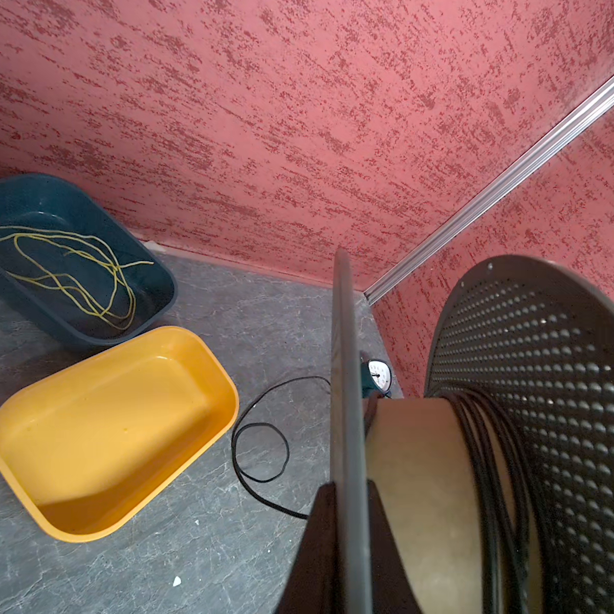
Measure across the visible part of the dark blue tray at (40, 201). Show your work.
Real span ~ 17.1 cm
Edges: (11, 305), (98, 206)
Span in the image = sqrt((98 - 11)**2 + (305 - 206)**2) = 132 px
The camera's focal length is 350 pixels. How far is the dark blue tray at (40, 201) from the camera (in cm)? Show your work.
Depth = focal length * real span / span in the image = 350 * 17.1 / 132 = 45.3 cm
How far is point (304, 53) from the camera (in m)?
0.458
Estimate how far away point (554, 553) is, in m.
0.102
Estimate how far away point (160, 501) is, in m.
0.436
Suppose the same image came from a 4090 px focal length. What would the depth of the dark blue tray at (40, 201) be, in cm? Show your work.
Depth = focal length * real span / span in the image = 4090 * 17.1 / 132 = 529.8 cm
